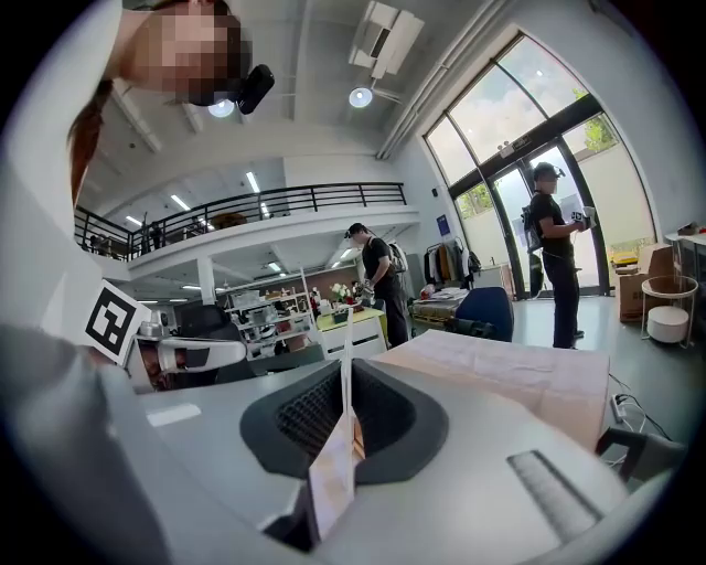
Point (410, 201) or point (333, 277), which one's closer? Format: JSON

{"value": "point (410, 201)"}

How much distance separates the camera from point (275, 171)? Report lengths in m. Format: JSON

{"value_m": 4.11}

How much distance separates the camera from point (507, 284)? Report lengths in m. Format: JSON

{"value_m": 2.44}

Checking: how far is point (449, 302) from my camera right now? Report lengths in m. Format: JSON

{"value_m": 2.63}

